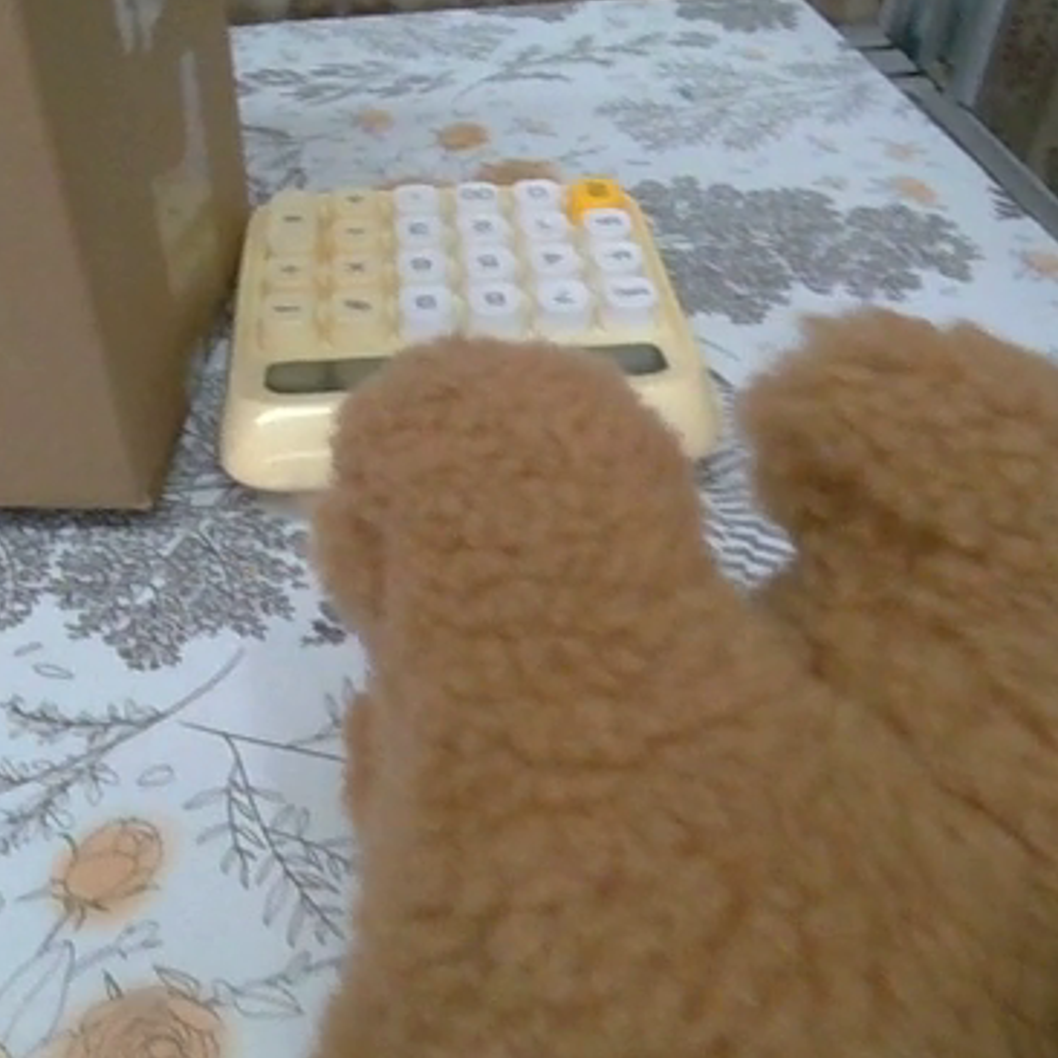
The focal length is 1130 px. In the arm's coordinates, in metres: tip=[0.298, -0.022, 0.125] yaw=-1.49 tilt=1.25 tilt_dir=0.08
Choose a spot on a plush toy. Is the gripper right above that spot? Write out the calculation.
Plush toy: pixel (732, 874)
Spot straight below the gripper: (514, 994)
Error right in the picture ≈ 0.019 m
Error up in the picture ≈ 0.008 m
Picture right, in the arm's axes = (cos(yaw), sin(yaw)) = (cos(-1.49), sin(-1.49)) = (0.081, -0.997)
Picture up, in the arm's axes = (-sin(yaw), cos(yaw)) = (0.997, 0.081)
Move = error right × picture right + error up × picture up = 0.019 × (0.081, -0.997) + 0.008 × (0.997, 0.081) = (0.010, -0.018) m
Target = tip + move = (0.298, -0.022) + (0.010, -0.018) = (0.308, -0.040) m
Distance to move = √(0.010² + (-0.018)²) = 0.021 m
Lined up (within 0.02 m)? 0.021 ≥ 0.02, so no
